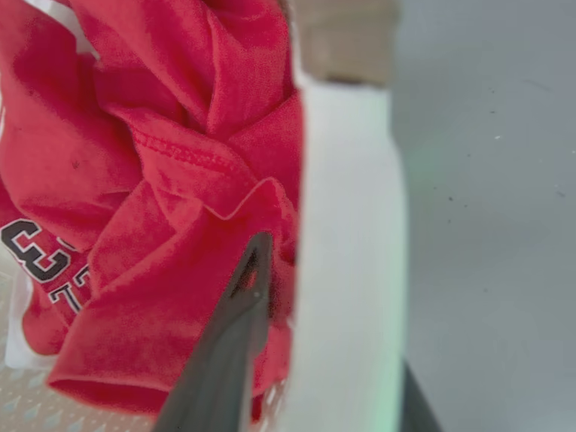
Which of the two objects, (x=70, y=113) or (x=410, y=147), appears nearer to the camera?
(x=70, y=113)

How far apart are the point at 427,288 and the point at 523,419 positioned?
0.344ft

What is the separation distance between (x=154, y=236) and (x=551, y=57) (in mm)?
191

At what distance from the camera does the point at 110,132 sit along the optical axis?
147 mm

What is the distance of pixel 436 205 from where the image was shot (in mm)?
198

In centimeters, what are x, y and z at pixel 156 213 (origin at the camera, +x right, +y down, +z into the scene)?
(-5.1, -0.1, 14.3)

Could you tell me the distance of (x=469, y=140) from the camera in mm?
185

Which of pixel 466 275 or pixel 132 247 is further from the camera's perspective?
pixel 466 275

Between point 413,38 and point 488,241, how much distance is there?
11.1cm

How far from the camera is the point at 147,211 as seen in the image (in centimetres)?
14.3

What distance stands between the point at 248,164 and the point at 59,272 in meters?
0.100

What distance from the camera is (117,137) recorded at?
148 mm

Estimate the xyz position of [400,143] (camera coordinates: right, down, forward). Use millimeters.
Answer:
(58, -38, 194)

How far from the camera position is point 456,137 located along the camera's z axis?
187 millimetres

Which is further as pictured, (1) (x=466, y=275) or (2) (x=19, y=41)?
(1) (x=466, y=275)

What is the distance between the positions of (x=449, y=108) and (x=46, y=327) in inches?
8.49

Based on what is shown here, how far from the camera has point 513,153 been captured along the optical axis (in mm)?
182

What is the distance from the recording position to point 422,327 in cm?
21.9

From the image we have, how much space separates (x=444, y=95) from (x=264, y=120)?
0.317ft

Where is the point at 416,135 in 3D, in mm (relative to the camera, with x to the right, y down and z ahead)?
(65, -41, 191)

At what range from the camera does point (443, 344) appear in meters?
0.219
